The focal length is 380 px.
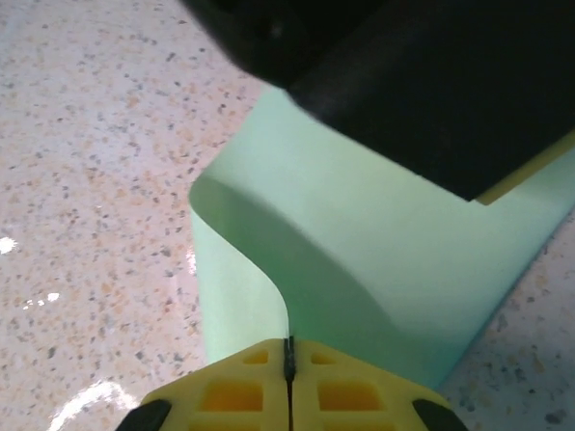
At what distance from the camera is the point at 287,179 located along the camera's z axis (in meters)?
0.12

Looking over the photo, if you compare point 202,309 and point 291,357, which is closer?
point 291,357

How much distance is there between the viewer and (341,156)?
0.380ft

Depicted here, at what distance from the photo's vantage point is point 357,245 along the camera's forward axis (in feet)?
0.36

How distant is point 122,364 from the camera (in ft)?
0.46

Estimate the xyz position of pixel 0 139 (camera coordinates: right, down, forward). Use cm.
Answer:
(-14.6, -3.9, 19.0)

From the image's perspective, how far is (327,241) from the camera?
113 mm

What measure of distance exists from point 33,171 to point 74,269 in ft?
0.18

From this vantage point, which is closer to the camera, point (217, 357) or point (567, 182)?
point (567, 182)

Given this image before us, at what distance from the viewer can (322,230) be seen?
114 millimetres

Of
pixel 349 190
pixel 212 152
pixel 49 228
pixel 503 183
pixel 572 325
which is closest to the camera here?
pixel 503 183

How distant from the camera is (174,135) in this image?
144 millimetres

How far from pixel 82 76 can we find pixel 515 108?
178mm

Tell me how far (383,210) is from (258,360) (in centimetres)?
5.5

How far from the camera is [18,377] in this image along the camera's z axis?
0.16m

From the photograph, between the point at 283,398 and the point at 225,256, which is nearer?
the point at 283,398

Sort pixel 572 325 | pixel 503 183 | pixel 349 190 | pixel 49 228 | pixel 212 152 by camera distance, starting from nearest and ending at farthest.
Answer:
pixel 503 183
pixel 572 325
pixel 349 190
pixel 212 152
pixel 49 228

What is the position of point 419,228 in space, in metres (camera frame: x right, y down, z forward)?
(0.036, 0.004, 0.104)

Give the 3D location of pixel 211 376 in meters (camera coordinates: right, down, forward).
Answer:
(-0.014, 0.031, 0.071)

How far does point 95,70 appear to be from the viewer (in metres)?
0.17

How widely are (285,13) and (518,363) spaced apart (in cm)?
9.6

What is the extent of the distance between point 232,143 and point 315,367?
8.4cm

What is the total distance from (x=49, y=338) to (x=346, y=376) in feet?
0.47
